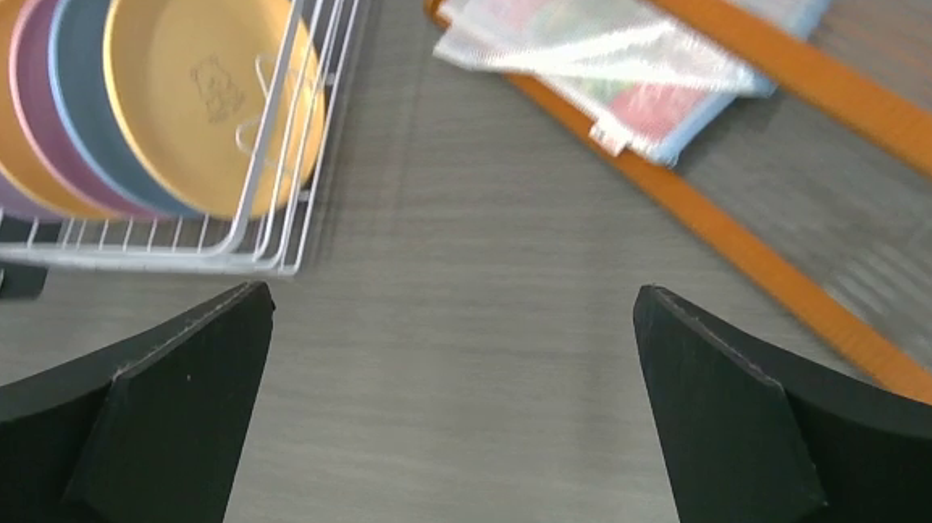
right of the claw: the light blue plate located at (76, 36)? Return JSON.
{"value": false}
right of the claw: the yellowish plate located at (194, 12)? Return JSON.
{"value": false}
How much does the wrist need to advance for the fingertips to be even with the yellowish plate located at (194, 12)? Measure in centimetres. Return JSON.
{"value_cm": 31.8}
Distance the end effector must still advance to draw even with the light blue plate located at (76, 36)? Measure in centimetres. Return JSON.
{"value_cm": 26.5}
